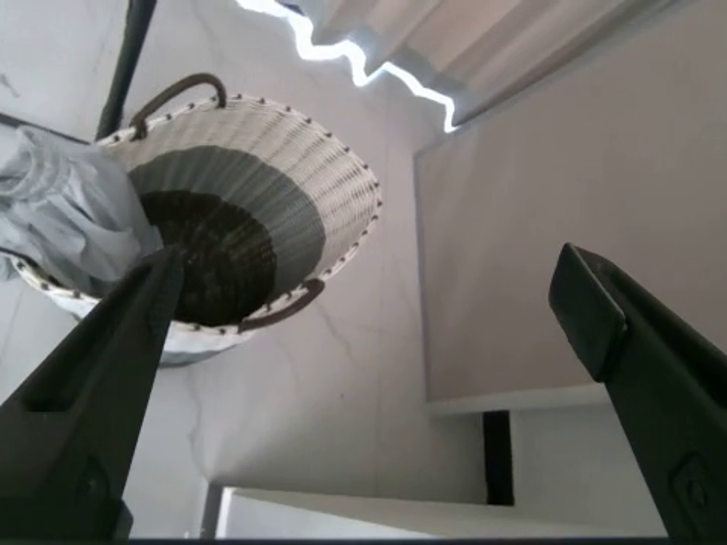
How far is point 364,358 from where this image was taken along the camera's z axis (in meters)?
1.256

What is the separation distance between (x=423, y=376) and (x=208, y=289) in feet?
2.088

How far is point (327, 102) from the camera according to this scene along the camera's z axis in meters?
1.435

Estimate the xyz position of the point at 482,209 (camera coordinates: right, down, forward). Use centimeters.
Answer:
(31.7, -16.9, 134.0)

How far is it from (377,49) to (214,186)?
83.8 centimetres

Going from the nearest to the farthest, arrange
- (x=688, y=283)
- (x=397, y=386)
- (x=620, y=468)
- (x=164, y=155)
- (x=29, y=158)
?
(x=29, y=158), (x=164, y=155), (x=688, y=283), (x=620, y=468), (x=397, y=386)

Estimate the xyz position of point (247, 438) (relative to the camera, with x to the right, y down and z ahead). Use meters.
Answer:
(-0.248, 0.354, 1.029)

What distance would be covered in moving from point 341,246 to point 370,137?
2.485ft

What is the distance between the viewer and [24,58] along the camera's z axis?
970mm

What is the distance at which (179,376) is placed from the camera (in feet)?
3.227

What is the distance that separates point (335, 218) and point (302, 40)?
0.814m

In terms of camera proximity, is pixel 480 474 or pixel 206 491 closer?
pixel 206 491

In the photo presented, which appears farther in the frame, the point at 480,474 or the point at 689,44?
the point at 480,474

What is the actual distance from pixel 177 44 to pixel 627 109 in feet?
3.502

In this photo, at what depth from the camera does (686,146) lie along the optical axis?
977 millimetres

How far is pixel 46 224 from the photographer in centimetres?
52.1

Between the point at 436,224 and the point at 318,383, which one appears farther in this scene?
the point at 436,224

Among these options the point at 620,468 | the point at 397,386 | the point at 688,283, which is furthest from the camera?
the point at 397,386

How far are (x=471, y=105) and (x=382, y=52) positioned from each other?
1.258 ft

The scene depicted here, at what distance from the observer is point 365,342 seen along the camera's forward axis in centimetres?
126.9

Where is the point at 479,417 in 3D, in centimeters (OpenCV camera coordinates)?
(32.7, 41.1, 141.2)

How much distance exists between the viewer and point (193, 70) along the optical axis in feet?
3.930

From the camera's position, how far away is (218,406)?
1.013 metres
